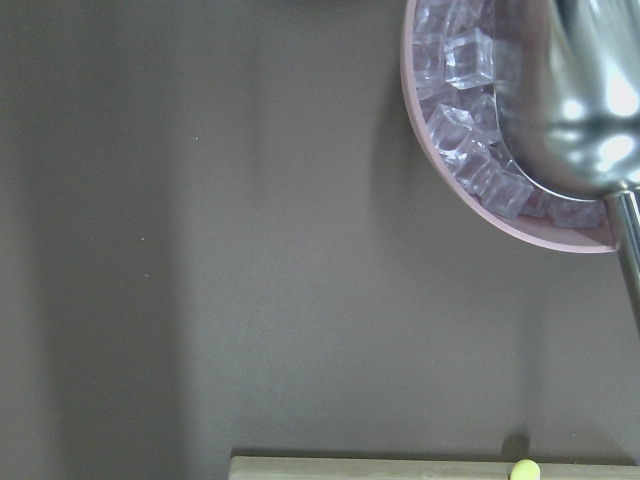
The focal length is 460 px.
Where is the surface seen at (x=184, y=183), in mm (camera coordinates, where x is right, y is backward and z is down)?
(-89, -303, -36)

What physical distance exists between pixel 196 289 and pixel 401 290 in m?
0.143

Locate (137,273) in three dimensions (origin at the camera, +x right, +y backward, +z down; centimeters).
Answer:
(-12.3, -31.1, 2.4)

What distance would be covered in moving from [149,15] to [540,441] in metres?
0.414

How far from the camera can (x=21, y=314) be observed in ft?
1.013

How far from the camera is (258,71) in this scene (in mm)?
294

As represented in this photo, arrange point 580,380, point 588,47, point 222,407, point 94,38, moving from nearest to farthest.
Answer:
point 588,47 → point 94,38 → point 222,407 → point 580,380

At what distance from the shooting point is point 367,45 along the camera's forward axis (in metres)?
0.297

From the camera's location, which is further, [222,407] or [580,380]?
[580,380]

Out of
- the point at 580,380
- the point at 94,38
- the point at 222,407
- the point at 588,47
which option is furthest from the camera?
the point at 580,380

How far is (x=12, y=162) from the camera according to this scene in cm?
29.1

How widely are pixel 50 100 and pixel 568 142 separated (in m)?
0.298

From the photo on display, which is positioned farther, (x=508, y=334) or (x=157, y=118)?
(x=508, y=334)

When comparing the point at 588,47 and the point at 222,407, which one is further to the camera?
the point at 222,407

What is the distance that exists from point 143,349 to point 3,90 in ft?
0.613

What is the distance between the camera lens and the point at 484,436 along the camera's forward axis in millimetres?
358

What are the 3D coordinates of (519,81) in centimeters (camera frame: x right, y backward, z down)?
(10.3, -24.0, -8.2)

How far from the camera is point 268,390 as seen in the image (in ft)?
1.099

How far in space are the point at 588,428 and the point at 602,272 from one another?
0.128m

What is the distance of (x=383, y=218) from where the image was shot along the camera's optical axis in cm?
31.9

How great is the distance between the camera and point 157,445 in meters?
0.335

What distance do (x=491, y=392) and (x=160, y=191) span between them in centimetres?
28.2

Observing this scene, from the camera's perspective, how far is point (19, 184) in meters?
0.294
